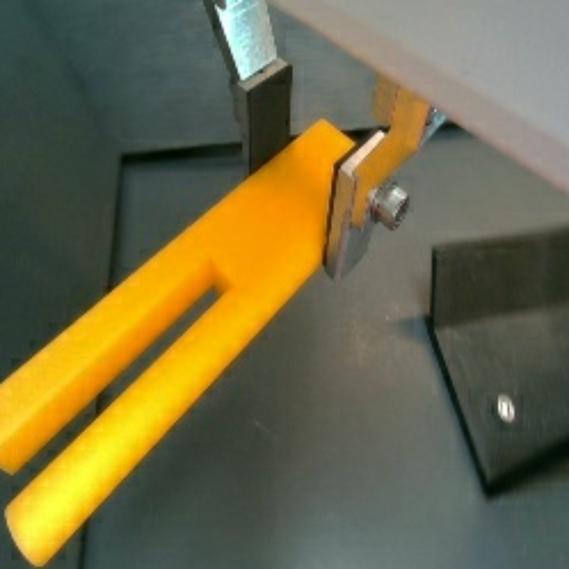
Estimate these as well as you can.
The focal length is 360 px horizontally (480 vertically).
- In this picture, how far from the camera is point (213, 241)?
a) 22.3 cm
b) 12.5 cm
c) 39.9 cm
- b)
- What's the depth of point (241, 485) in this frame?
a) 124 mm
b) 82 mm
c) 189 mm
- c)
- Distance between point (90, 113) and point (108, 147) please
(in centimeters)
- 2.3 cm
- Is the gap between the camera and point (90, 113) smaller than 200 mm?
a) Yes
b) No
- b)
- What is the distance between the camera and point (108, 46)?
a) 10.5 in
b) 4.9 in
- a)
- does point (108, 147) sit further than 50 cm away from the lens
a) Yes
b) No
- b)
